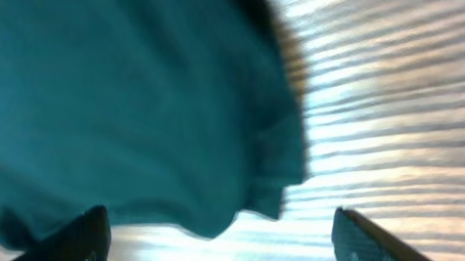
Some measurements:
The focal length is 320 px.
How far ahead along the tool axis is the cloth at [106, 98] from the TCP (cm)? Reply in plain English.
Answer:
Looking down the gripper's axis, the fingertips are behind the cloth at [106, 98] by 7.9 centimeters.
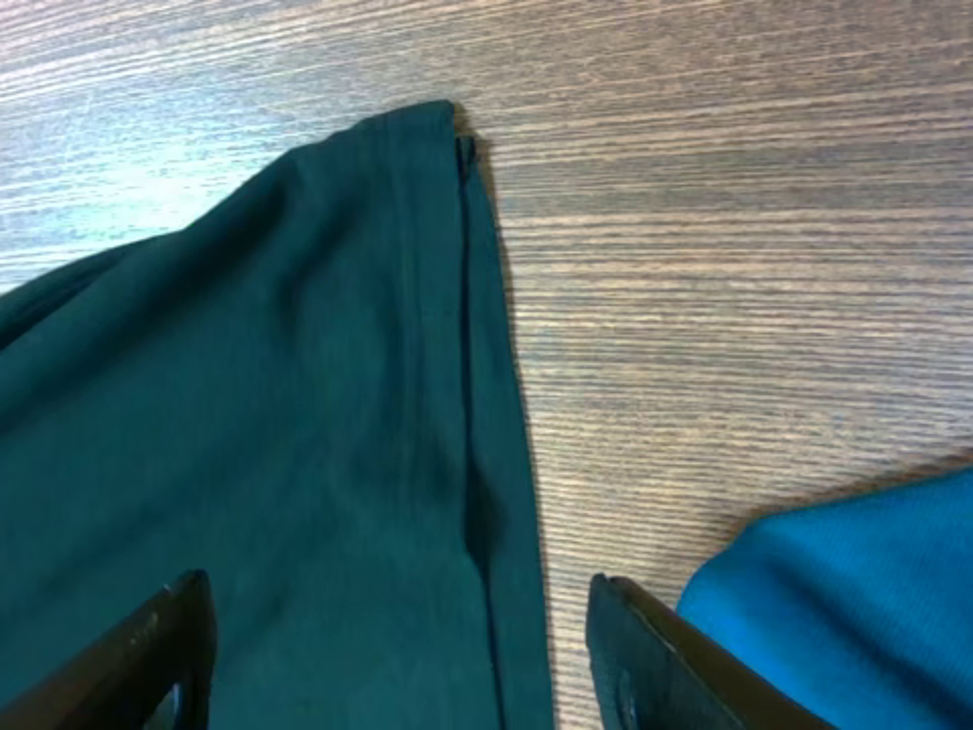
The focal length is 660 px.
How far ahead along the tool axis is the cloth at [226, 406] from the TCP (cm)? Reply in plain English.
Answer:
Looking down the gripper's axis, the fingertips are behind the cloth at [226, 406] by 11.8 centimeters.
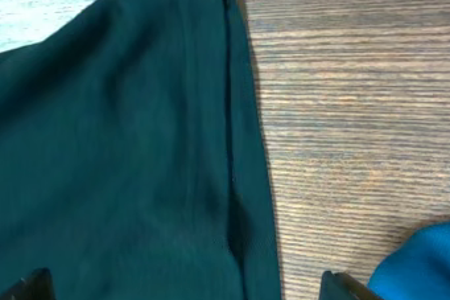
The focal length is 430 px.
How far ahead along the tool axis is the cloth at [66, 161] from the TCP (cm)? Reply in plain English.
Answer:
Looking down the gripper's axis, the fingertips are behind the cloth at [66, 161] by 11.8 centimeters.
